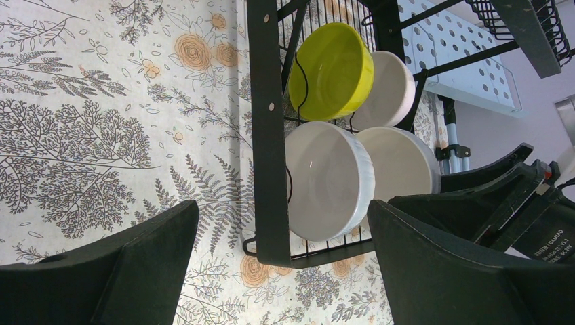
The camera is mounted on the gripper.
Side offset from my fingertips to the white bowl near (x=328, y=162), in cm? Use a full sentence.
The lateral move that lines the hand up with the white bowl near (x=328, y=162) is 4.2cm to the right.
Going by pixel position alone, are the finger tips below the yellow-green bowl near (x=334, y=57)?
Yes.
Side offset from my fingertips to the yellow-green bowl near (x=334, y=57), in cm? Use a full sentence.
The lateral move that lines the hand up with the yellow-green bowl near (x=334, y=57) is 5.7cm to the right.
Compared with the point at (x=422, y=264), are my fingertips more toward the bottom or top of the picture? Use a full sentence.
The fingertips are closer to the top edge than the point at (x=422, y=264).
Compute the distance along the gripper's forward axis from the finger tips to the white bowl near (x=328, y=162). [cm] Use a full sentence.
Along where the gripper points, the separation between its tips and the white bowl near (x=328, y=162) is 11.2cm.
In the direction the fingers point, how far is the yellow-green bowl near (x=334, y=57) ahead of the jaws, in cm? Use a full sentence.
Ignoring sideways offset, the yellow-green bowl near (x=334, y=57) is ahead of the fingertips along the gripper's pointing direction by 24.5cm.
